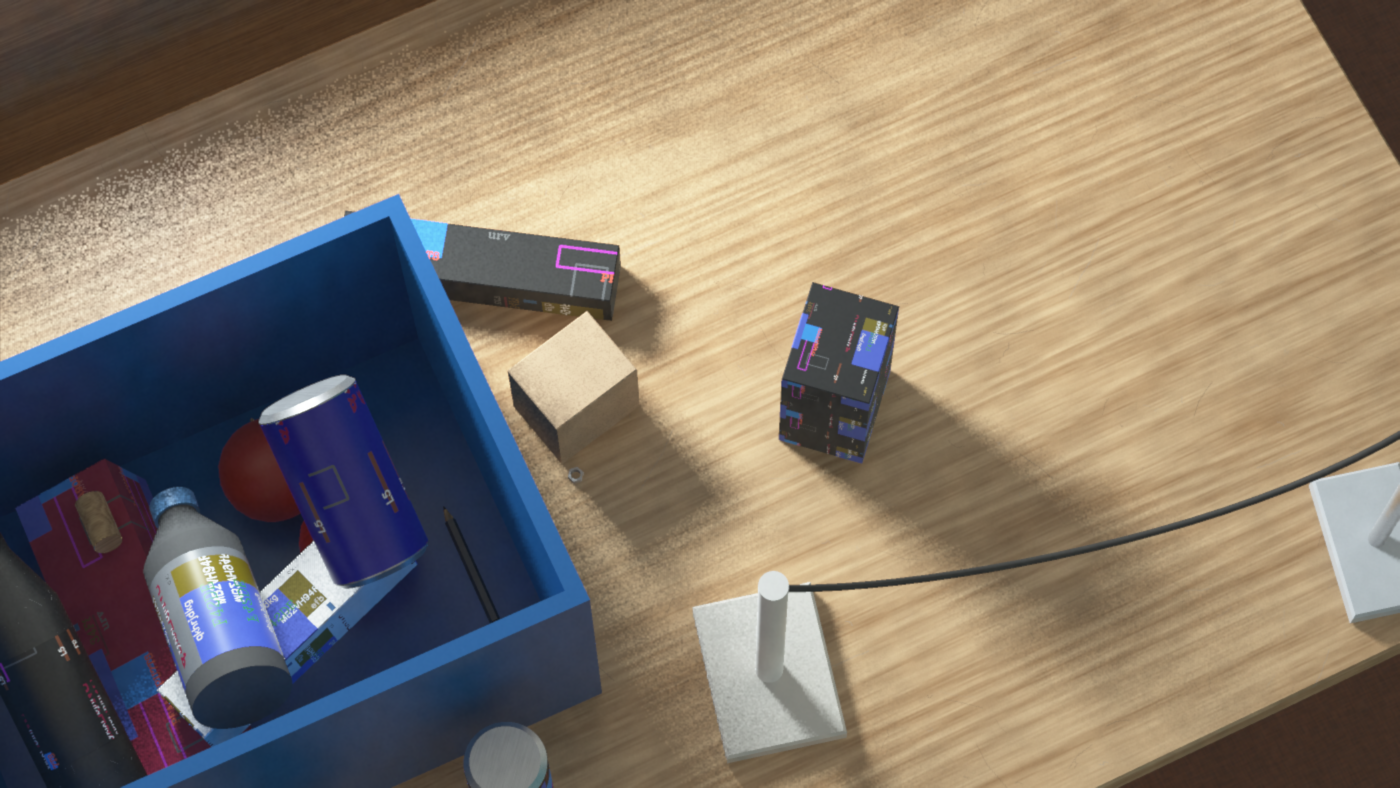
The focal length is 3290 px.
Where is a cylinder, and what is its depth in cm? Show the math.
Position in the image: (98, 522)
Edge pixels: (86, 493), (111, 550)
Size in pixels = √((111 - 86)² + (550 - 493)²) = 62 px
Physical size ≈ 4.2 cm
Distance = focal length × physical size / size in pixels = 3290 × 4.2 / 62 = 222.9 cm
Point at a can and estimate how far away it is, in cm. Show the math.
Position in the image: (344, 482)
Edge pixels: (301, 389), (386, 575)
Size in pixels = √((386 - 301)² + (575 - 389)²) = 205 px
Physical size ≈ 12.8 cm
Distance = focal length × physical size / size in pixels = 3290 × 12.8 / 205 = 205.4 cm
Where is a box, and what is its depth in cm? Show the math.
Position in the image: (837, 372)
Edge pixels: (788, 358), (885, 386)
Size in pixels = √((885 - 788)² + (386 - 358)²) = 101 px
Physical size ≈ 6.9 cm
Distance = focal length × physical size / size in pixels = 3290 × 6.9 / 101 = 224.8 cm
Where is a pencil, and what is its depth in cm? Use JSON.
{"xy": [471, 567], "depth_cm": 224.8}
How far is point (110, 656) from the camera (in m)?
2.162
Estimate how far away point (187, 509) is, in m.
2.115
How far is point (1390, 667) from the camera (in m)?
2.864
